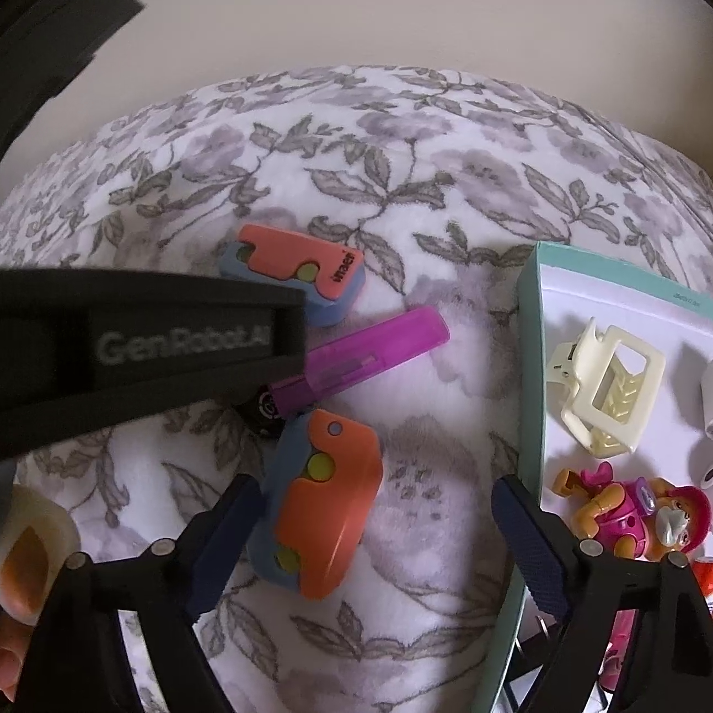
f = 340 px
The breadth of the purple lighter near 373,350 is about 1.9 cm.
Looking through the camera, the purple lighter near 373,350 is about 13.7 cm away.
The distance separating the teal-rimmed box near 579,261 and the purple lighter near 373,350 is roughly 11.1 cm.
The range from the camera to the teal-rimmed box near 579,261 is 13.6 cm.
